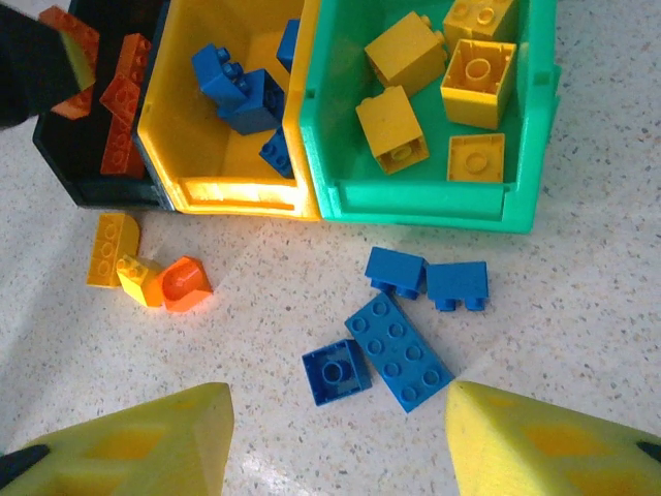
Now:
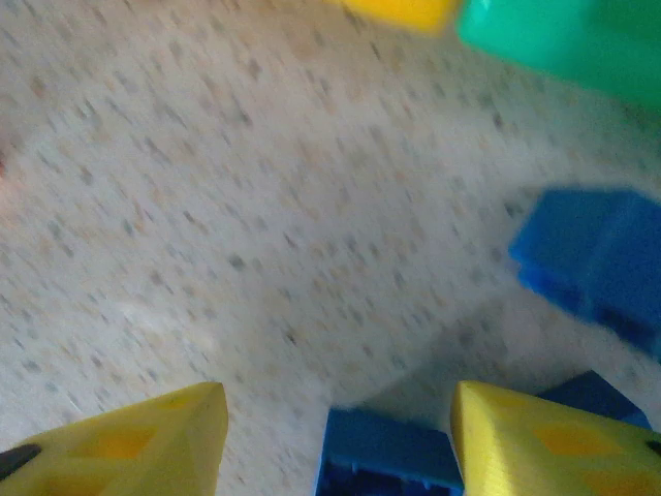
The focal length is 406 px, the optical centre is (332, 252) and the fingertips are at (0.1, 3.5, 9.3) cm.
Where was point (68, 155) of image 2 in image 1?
[233, 283]
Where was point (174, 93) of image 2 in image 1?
[264, 255]
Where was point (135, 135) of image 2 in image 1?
[253, 271]
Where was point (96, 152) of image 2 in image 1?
[241, 280]
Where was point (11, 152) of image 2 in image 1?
[215, 286]
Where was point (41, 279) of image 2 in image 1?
[223, 329]
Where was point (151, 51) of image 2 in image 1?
[256, 243]
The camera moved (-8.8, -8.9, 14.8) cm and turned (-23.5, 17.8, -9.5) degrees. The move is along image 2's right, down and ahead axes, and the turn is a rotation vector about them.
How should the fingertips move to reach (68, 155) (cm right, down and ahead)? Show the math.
Same point in image 1: (233, 283)
Lens distortion: small
Corrected for the turn = (233, 283) rotated by (23.5, -17.8, 9.5) degrees = (80, 69)
Disparity in y = 69 − 155 = -86 px
Pixels from centre = 69 − 252 = -183 px
Depth = (focal length × move down − pixels from centre × move ahead) ÷ disparity = (406 × (-8.9) − (-183) × 14.8) ÷ (-86) = (-3613.4 − (-2708.4)) ÷ (-86) = -905 ÷ (-86) = 10.5 cm
Right of the camera = (x − centre x) × depth ÷ focal length = (68 − 332) × 10.5 ÷ 406 = -6.8 cm
Down from the camera = (y − centre y) × depth ÷ focal length = (155 − 252) × 10.5 ÷ 406 = -2.5 cm
Offset = (right, down, depth) − fingertips = (-6.8, -2.5, 10.5) − (0.1, 3.5, 9.3) = (-6.9, -6.0, 1.2) cm
Is that point where the fingertips would close? no
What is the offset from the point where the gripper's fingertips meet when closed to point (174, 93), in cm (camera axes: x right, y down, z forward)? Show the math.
Same point in image 1: (264, 255)
Lens distortion: small
Corrected for the turn = (264, 255) rotated by (23.5, -17.8, 9.5) degrees = (123, 41)
Disparity in y = 41 − 93 = -52 px
Pixels from centre = 41 − 252 = -211 px
Depth = (focal length × move down − pixels from centre × move ahead) ÷ disparity = (406 × (-8.9) − (-211) × 14.8) ÷ (-52) = (-3613.4 − (-3122.8)) ÷ (-52) = -490.6 ÷ (-52) = 9.4 cm
Right of the camera = (x − centre x) × depth ÷ focal length = (174 − 332) × 9.4 ÷ 406 = -3.7 cm
Down from the camera = (y − centre y) × depth ÷ focal length = (93 − 252) × 9.4 ÷ 406 = -3.7 cm
Offset = (right, down, depth) − fingertips = (-3.7, -3.7, 9.4) − (0.1, 3.5, 9.3) = (-3.8, -7.2, 0.1) cm
Is that point where the fingertips would close? no
